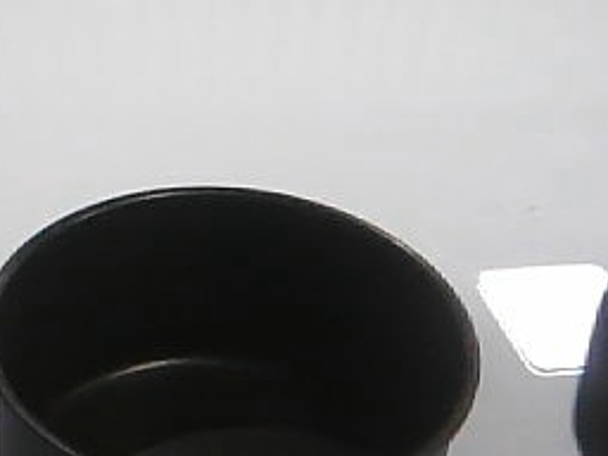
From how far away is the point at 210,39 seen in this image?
0.803 metres

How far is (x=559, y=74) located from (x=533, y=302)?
0.278 meters

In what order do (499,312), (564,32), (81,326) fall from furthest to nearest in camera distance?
(564,32) → (499,312) → (81,326)

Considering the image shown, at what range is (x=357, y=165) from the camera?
67.9 centimetres

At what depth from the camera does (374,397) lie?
477 millimetres

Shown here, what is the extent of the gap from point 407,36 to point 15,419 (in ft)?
1.776

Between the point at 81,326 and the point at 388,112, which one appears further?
the point at 388,112

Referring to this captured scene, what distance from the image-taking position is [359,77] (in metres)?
0.779

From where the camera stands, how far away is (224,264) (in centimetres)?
48.7

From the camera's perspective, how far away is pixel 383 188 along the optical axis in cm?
66.0

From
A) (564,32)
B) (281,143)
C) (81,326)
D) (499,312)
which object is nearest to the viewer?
(81,326)

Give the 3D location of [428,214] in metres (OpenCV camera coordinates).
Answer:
(0.068, -0.007, 0.641)

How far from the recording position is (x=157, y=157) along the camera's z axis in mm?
661

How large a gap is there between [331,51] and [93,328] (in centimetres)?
37.6

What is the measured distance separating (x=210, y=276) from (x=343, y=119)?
10.13 inches

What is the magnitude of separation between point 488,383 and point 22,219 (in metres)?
0.244

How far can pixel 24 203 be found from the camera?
60.6 cm

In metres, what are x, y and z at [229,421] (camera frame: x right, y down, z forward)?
(-0.031, 0.078, 0.489)

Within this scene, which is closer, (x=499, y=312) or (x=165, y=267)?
(x=165, y=267)

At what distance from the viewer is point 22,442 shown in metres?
0.370

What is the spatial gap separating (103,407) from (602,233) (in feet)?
0.986

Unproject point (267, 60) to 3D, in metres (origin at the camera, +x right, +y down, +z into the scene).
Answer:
(-0.025, -0.113, 0.784)
